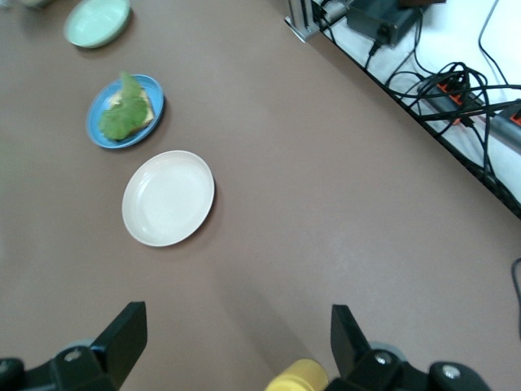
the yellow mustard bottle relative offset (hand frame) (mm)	right by 51; down by 161; forward by 168
